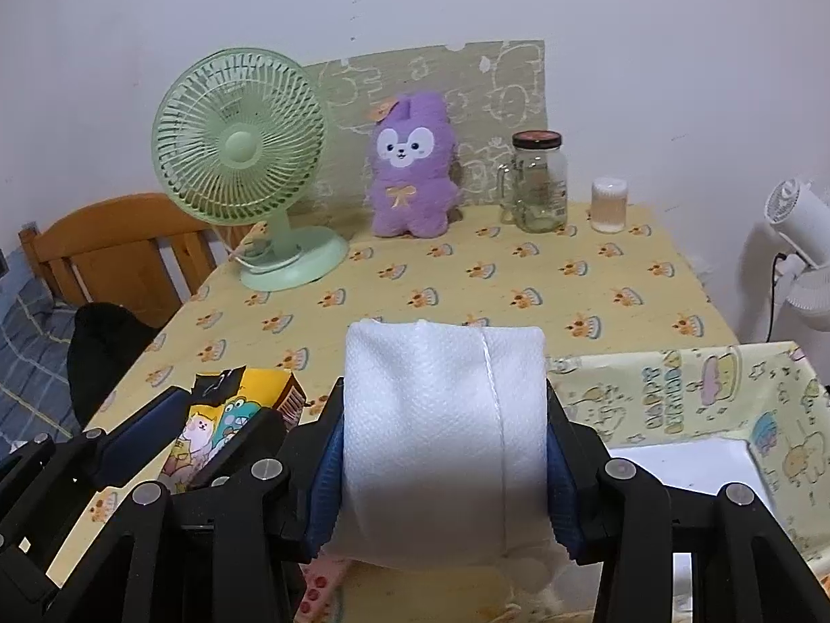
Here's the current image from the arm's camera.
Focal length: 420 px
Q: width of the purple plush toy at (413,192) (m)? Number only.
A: 0.115
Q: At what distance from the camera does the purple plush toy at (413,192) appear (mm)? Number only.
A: 584
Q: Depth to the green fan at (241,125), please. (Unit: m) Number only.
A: 0.386
